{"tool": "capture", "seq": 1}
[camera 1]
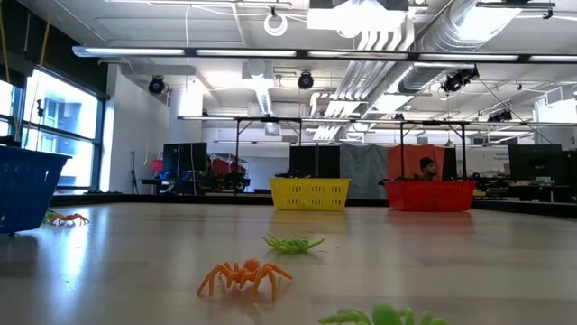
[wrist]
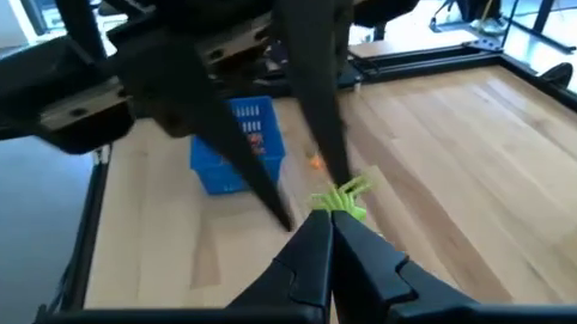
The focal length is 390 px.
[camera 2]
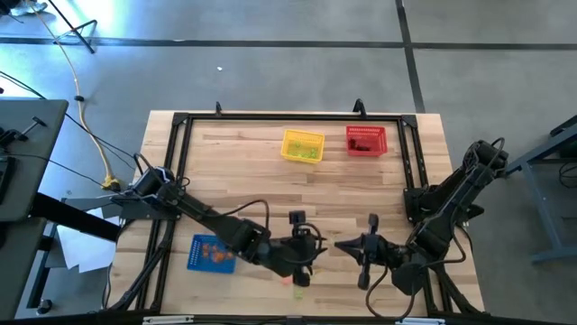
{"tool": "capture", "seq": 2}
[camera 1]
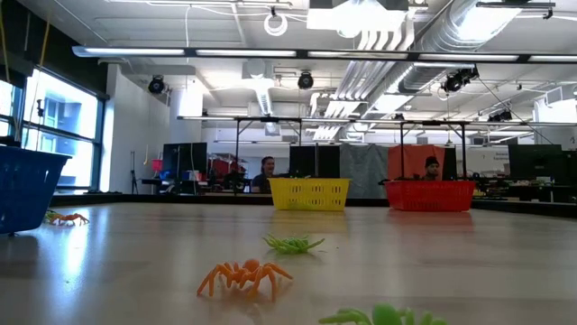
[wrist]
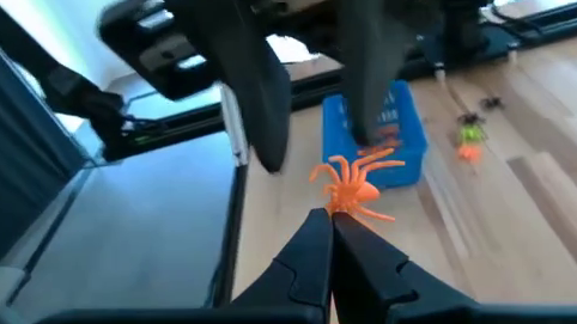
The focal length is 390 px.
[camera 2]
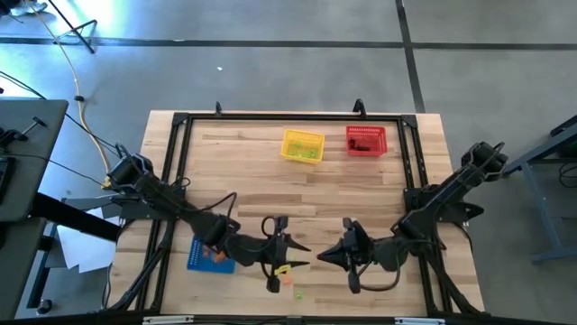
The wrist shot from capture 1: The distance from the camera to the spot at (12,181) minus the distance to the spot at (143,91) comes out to 169.4 centimetres.
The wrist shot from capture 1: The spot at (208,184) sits 47.7 centimetres from the camera.
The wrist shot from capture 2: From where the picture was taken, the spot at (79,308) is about 160.2 centimetres away.
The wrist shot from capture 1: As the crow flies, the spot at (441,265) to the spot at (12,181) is 204.1 centimetres.
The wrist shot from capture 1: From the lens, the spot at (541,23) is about 309.0 centimetres away.
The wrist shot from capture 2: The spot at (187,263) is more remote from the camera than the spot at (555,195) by 124.3 centimetres.
